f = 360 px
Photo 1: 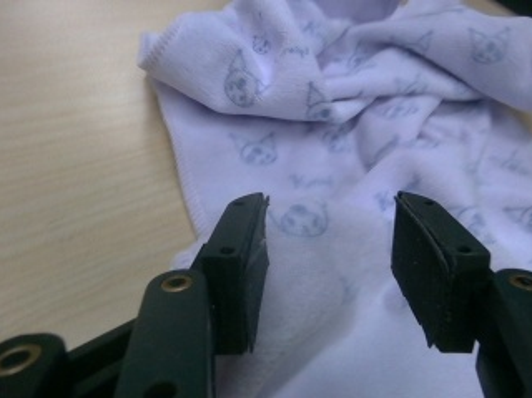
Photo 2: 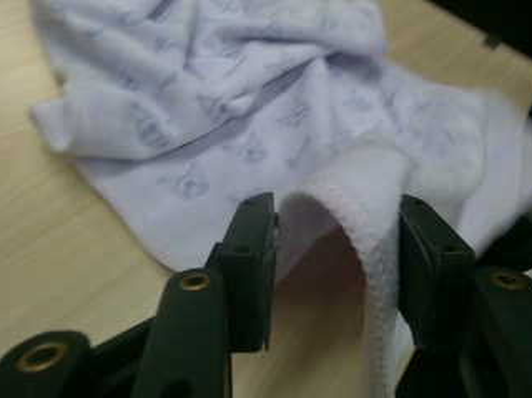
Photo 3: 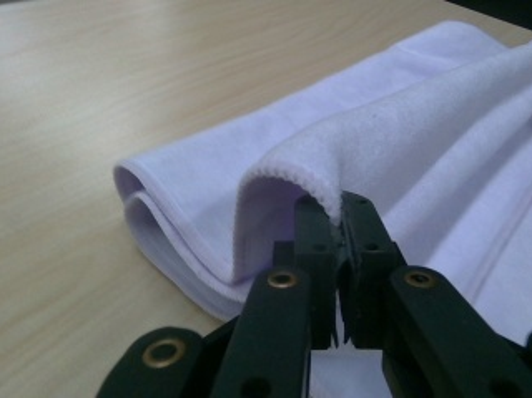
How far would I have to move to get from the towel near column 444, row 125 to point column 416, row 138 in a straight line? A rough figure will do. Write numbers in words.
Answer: Three centimetres
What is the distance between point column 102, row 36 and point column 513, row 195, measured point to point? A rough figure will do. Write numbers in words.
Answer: Thirty-eight centimetres
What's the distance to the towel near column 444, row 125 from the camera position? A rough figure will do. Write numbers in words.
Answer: Eighteen centimetres
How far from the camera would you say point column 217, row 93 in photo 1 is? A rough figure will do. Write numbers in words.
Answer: Twenty centimetres
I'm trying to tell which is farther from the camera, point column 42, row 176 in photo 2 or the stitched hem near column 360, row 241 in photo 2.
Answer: Point column 42, row 176 in photo 2
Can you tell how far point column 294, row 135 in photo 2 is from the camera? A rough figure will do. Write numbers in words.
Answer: Twenty-seven centimetres
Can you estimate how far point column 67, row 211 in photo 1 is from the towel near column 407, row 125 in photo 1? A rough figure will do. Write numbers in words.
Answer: Nineteen centimetres
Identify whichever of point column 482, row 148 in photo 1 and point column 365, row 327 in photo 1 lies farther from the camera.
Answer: Point column 482, row 148 in photo 1
